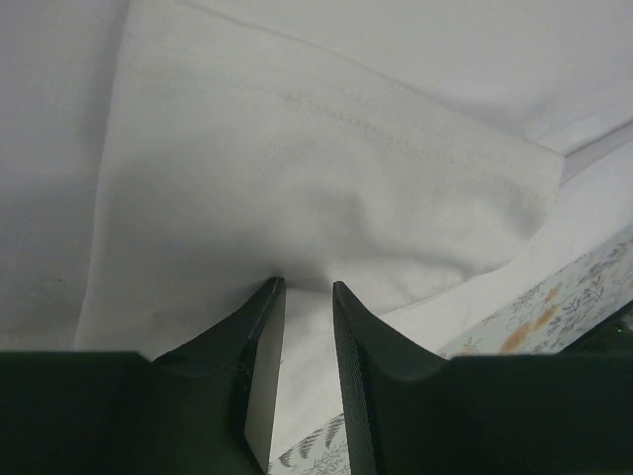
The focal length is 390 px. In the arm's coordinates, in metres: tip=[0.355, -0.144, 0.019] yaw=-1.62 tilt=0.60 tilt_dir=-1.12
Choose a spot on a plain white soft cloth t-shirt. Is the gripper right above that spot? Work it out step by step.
Plain white soft cloth t-shirt: pixel (327, 188)
Spot straight below the gripper: (301, 284)
Error right in the picture ≈ 0.009 m
Error up in the picture ≈ 0.040 m
Picture right, in the arm's axes = (cos(yaw), sin(yaw)) = (cos(-1.62), sin(-1.62)) = (-0.049, -0.999)
Picture up, in the arm's axes = (-sin(yaw), cos(yaw)) = (0.999, -0.049)
Move = error right × picture right + error up × picture up = 0.009 × (-0.049, -0.999) + 0.040 × (0.999, -0.049) = (0.040, -0.011) m
New position = tip + move = (0.355, -0.144) + (0.040, -0.011) = (0.395, -0.155) m
Distance to move = √(0.040² + (-0.011)²) = 0.041 m
Lined up (within 0.02 m)? 0.041 ≥ 0.02, so no
